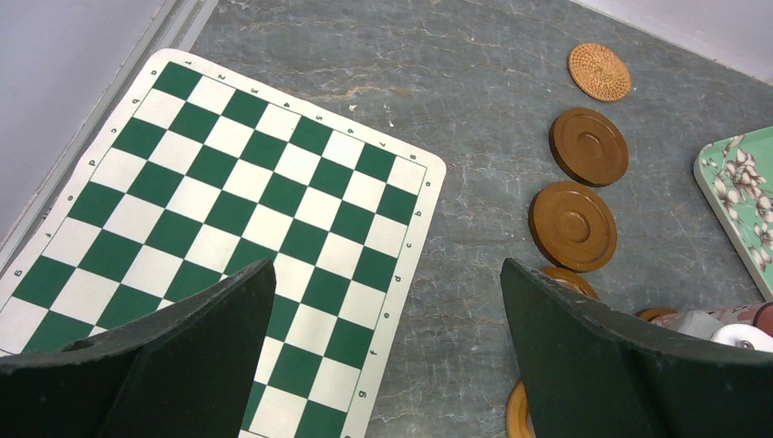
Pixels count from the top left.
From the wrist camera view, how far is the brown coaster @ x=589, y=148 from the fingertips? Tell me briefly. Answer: The brown coaster @ x=589, y=148 sits 447 millimetres from the gripper's fingertips.
